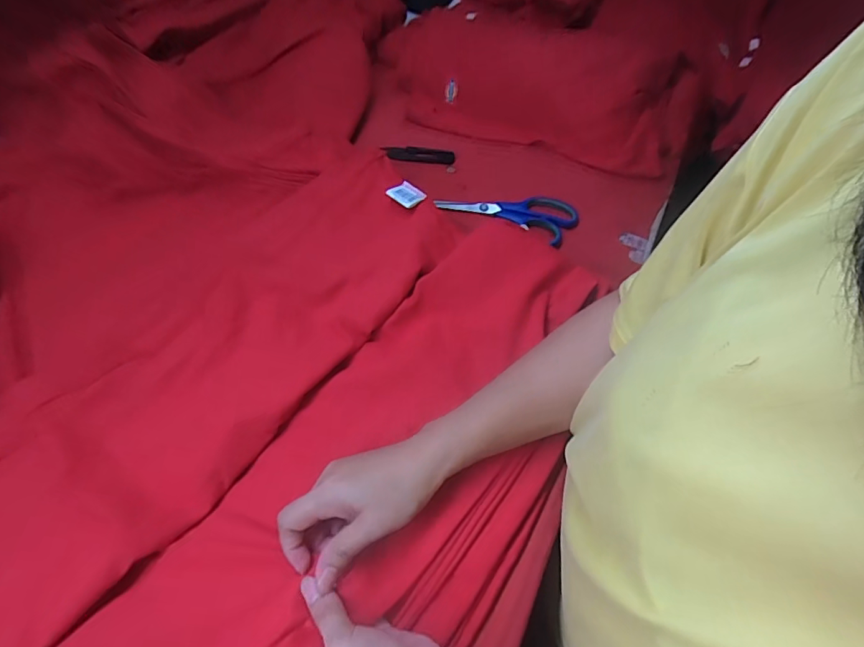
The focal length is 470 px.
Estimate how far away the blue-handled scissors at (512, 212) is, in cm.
56.4
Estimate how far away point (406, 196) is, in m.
0.502
